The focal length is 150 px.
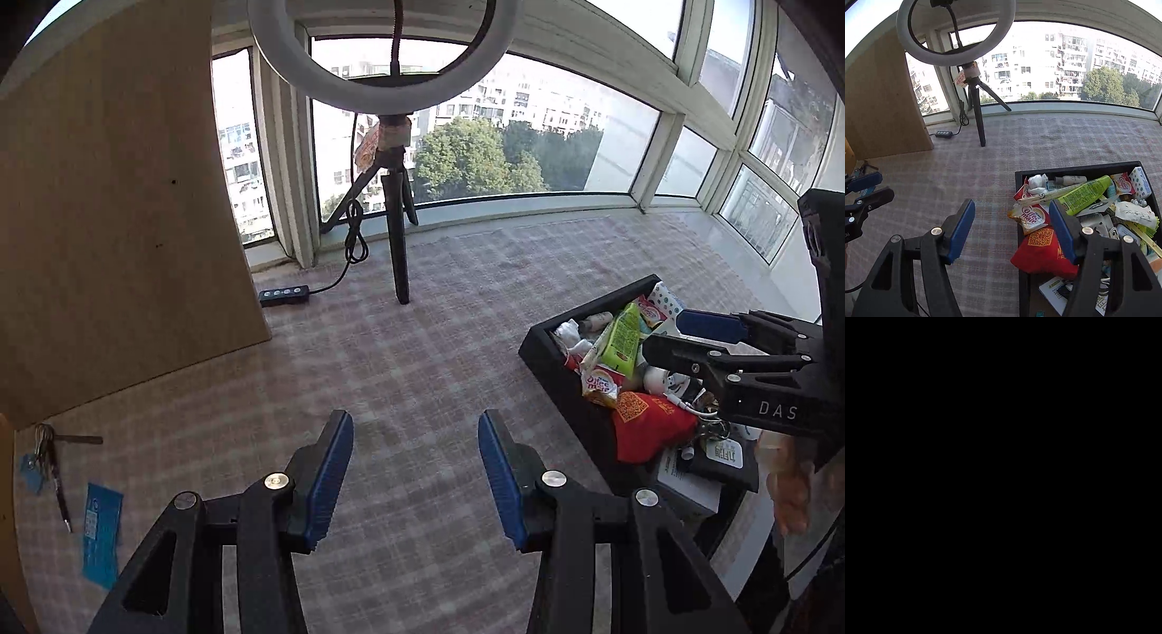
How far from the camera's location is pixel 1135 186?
0.770ft

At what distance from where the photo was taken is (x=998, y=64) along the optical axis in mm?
393

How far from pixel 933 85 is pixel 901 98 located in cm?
15.3

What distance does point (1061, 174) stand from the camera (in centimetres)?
28.0

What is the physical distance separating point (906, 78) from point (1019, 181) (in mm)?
378

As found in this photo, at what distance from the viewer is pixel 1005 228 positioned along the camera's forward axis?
0.27 m

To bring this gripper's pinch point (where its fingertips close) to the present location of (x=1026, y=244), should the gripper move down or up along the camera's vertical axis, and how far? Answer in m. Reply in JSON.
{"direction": "down", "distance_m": 0.088}

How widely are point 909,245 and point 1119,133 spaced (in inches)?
21.63

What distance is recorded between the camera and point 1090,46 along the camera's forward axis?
0.992ft

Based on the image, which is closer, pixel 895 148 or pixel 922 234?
pixel 922 234

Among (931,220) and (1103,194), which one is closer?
(1103,194)

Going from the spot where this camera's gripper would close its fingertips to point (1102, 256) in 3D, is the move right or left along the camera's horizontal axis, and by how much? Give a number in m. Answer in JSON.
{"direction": "right", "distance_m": 0.037}

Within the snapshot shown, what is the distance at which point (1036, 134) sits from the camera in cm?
41.2

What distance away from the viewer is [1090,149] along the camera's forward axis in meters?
0.35

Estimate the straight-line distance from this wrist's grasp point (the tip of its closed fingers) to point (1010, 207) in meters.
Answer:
0.18

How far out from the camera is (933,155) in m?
0.42

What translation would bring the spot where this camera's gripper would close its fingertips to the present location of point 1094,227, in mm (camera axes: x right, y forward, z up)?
(125, 48, -62)

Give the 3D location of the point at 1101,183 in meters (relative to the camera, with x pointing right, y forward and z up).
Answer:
(0.194, 0.249, -0.048)

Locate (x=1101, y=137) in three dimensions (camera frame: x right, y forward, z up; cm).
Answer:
(29.1, 37.5, 6.4)

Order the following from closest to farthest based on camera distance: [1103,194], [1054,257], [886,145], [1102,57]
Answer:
[1054,257] → [1103,194] → [1102,57] → [886,145]

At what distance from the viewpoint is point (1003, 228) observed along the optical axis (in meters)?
0.27

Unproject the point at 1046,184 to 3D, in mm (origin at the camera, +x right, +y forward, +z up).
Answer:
(79, 271, -50)

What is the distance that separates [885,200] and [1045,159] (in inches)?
13.20

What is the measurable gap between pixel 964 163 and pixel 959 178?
47 millimetres

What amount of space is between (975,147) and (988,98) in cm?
19.3

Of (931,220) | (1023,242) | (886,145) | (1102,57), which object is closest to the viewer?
(1023,242)

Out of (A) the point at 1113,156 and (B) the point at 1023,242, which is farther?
(A) the point at 1113,156
